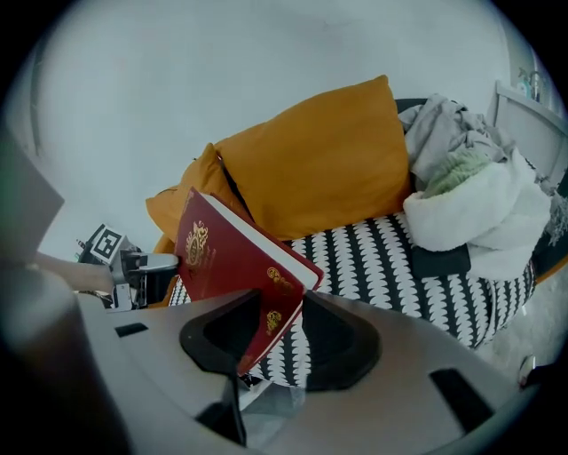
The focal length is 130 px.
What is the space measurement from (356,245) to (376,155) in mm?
240

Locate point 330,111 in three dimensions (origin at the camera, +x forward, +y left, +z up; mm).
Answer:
(248, -107, 264)

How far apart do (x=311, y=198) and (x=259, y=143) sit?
19.3 cm

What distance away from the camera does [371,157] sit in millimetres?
271

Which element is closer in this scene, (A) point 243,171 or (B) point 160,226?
(A) point 243,171

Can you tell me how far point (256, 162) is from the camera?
31.7cm

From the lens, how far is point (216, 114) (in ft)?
1.13

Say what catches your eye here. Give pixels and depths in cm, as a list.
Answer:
- book (231, 259): 11.7 cm

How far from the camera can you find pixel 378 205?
33.3cm

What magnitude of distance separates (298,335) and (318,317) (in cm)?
26.9

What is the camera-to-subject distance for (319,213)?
0.37 metres

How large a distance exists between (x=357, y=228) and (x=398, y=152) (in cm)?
23.8

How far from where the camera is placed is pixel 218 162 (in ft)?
1.14

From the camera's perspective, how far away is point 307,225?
40.3 centimetres

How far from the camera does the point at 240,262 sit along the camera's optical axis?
11.2 centimetres

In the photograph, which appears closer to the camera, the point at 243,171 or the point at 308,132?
the point at 308,132

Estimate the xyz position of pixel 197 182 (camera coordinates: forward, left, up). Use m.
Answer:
(0.337, 0.249, 0.122)

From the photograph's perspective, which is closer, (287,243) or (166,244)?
(287,243)
